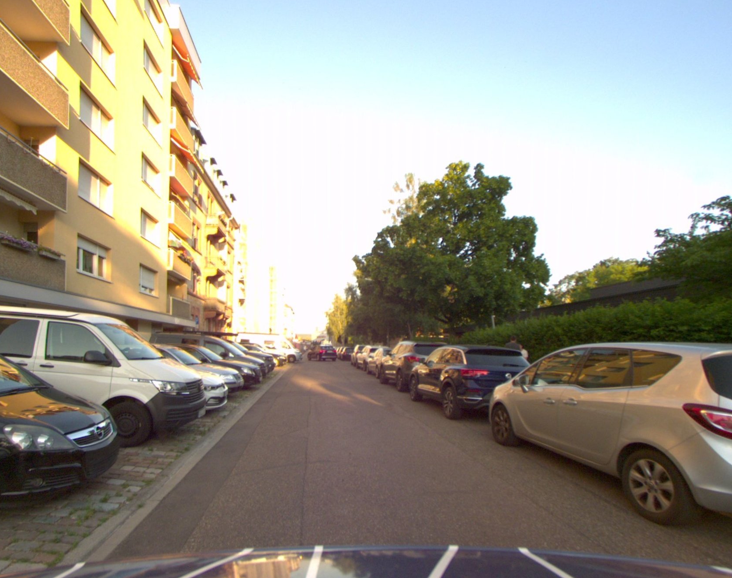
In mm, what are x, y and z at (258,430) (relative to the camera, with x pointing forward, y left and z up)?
(7461, 2182, -2798)

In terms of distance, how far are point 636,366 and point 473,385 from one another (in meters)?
3.69

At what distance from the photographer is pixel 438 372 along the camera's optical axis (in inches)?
360

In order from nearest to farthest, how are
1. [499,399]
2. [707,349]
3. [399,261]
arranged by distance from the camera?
[499,399] < [707,349] < [399,261]

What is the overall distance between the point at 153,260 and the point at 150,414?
1736 cm

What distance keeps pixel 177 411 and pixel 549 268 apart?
27139 mm

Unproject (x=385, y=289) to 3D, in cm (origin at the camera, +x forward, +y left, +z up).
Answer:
(2989, -122, -13)

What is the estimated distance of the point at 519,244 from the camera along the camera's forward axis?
925 inches

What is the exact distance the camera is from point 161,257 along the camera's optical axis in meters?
21.4

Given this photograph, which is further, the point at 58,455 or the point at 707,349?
the point at 707,349

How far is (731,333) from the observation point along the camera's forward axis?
9781 millimetres

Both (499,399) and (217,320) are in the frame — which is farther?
(217,320)

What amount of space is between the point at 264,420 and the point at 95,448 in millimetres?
4942

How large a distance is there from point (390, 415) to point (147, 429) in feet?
17.3

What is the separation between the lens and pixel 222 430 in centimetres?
744

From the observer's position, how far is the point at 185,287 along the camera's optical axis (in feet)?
83.3

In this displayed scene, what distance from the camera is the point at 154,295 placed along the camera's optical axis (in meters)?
20.7

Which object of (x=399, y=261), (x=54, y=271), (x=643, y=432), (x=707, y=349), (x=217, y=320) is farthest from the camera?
(x=217, y=320)

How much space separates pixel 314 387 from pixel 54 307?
8852mm

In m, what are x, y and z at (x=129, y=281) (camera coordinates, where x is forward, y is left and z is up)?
(17.36, 10.94, 0.39)

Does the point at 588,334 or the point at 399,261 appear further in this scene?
the point at 399,261

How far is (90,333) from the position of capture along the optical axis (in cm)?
554

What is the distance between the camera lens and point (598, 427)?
13.7 ft
